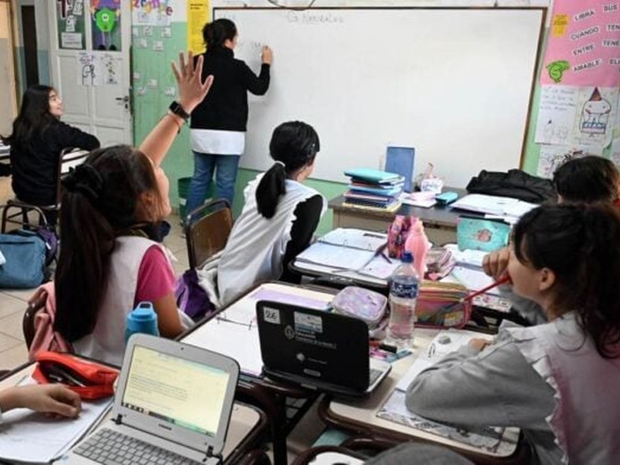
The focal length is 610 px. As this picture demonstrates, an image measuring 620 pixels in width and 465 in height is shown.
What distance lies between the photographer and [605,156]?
3.75 metres

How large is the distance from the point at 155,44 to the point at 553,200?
346 cm

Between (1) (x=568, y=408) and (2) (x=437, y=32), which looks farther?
(2) (x=437, y=32)

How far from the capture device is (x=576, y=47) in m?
3.66

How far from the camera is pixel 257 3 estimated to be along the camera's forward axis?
177 inches

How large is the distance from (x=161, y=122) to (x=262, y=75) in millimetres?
2247

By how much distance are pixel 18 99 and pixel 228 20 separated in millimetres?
5253

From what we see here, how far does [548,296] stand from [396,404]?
1.37ft

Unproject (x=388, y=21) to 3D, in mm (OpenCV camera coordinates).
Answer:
(514, -1398, 4102)

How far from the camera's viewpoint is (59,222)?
1.68 m

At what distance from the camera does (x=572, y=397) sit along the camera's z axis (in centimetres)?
124

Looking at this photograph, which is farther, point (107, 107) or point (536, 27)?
point (107, 107)

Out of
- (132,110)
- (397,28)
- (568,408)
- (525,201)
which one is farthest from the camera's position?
(132,110)

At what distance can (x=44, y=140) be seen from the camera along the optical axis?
13.1 ft

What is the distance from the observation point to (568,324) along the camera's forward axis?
1.29 m

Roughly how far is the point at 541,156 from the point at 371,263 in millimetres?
2066

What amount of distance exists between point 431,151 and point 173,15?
7.68 ft

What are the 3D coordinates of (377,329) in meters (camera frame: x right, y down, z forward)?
(0.19, 0.27, 1.76)

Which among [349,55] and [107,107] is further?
[107,107]

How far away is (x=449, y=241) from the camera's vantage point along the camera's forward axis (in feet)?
10.2

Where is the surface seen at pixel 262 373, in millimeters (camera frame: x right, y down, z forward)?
(-119, 352, 1531)

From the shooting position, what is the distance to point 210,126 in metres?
4.55

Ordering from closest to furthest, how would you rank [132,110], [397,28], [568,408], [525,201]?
1. [568,408]
2. [525,201]
3. [397,28]
4. [132,110]
